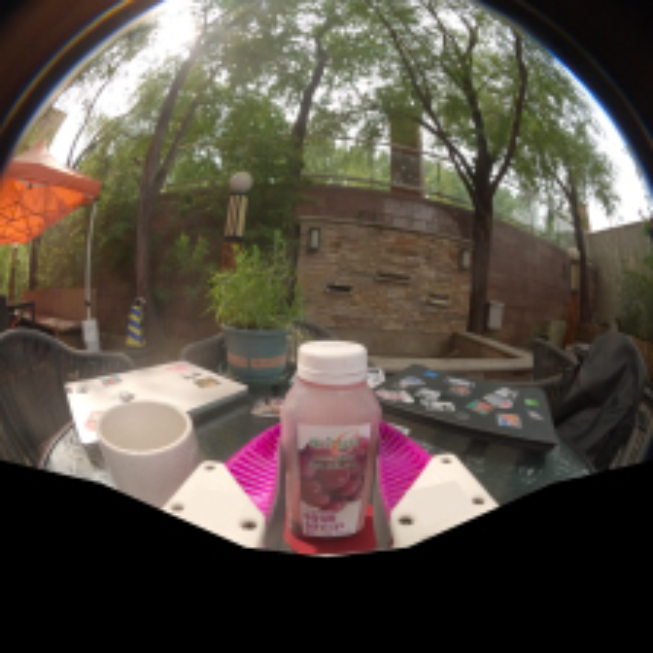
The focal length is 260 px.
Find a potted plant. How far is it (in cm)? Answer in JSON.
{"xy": [255, 307], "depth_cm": 46.8}
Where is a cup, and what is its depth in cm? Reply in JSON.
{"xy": [144, 435], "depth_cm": 16.1}
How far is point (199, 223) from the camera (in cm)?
257.2
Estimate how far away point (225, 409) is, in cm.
36.4
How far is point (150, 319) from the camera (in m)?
2.650
